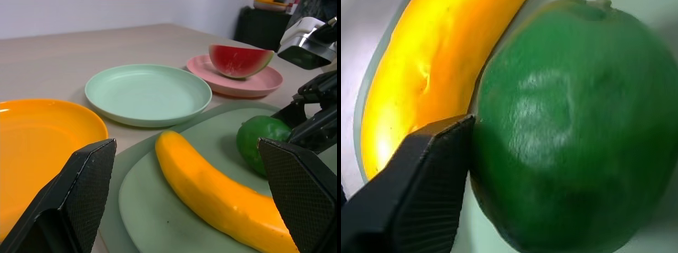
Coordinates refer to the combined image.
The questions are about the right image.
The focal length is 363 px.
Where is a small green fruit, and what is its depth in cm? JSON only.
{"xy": [580, 132], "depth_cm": 7.1}
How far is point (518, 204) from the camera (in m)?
0.08
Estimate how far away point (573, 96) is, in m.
0.07
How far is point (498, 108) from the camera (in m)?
0.08
